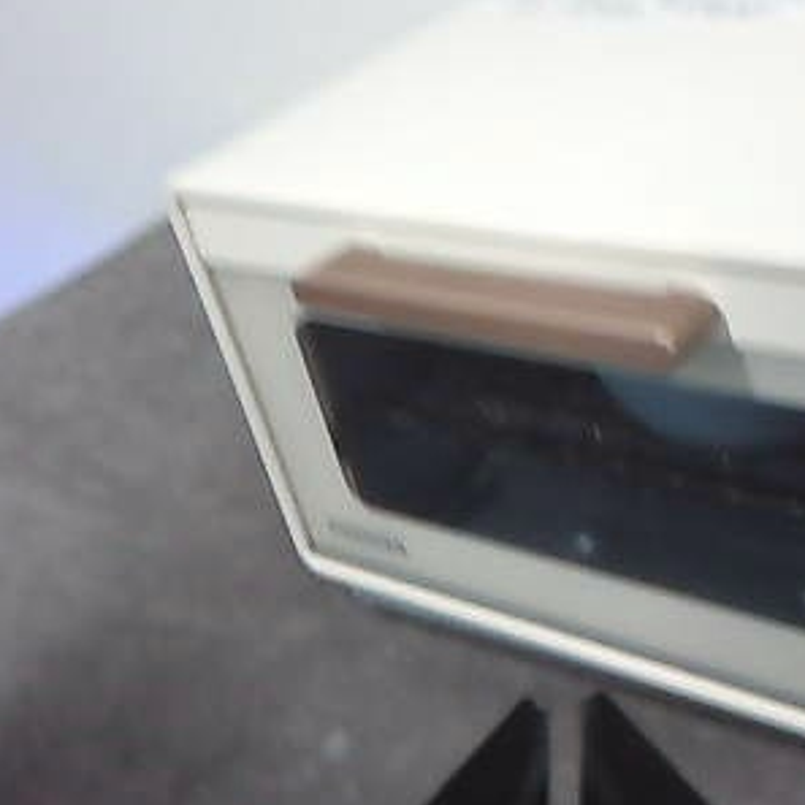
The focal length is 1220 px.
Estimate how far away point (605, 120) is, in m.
0.406
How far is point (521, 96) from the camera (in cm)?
44.0
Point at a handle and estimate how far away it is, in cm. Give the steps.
Location: (540, 315)
Endpoints: (501, 344), (510, 274)
Size in pixels = sqrt((510 - 501)**2 + (344 - 274)**2) = 71 px
Real size ~ 2.1 cm
Distance from the camera = focal length * real size / size in pixels = 1220 * 2.1 / 71 = 36.1 cm
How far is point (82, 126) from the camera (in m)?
0.989
